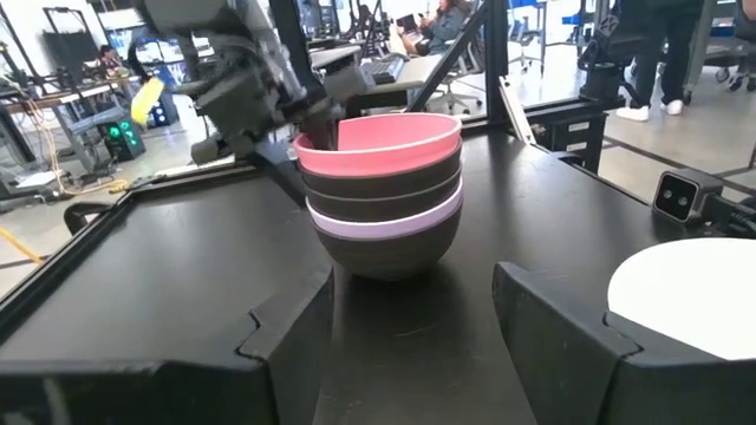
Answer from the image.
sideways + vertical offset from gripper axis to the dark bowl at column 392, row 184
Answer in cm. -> left by 0.2 centimetres, then down by 2.1 centimetres
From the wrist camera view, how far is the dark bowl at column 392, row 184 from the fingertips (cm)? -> roughly 18.5 centimetres
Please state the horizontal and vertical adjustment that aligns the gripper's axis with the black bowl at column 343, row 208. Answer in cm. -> left by 4.1 centimetres, then down by 4.2 centimetres
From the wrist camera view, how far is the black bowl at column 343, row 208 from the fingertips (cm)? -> roughly 19.8 centimetres
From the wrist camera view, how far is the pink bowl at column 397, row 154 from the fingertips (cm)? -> roughly 18.3 centimetres
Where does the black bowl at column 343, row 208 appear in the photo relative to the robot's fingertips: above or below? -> above
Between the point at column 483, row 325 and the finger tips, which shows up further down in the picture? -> the point at column 483, row 325
